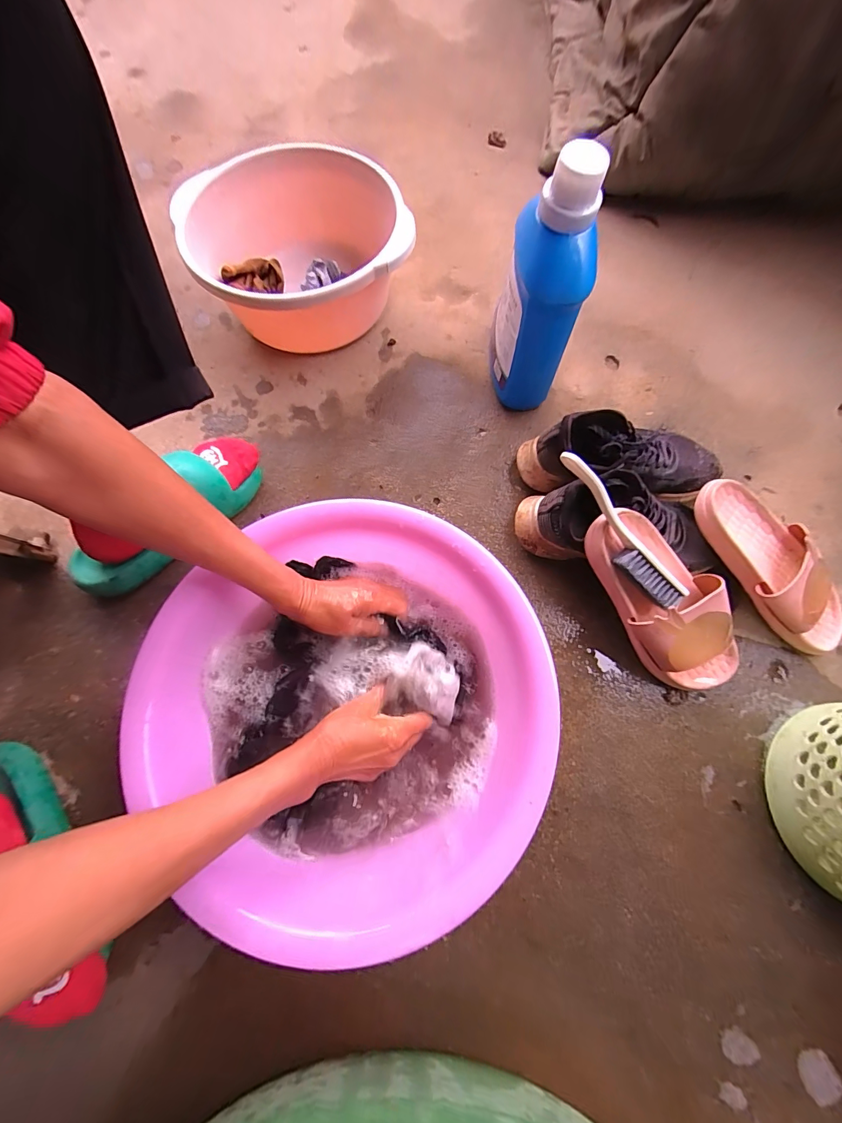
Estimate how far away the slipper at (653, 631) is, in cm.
44.9
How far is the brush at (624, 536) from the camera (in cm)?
42.0
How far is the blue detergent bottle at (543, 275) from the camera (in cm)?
48.6
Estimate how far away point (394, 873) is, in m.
0.347
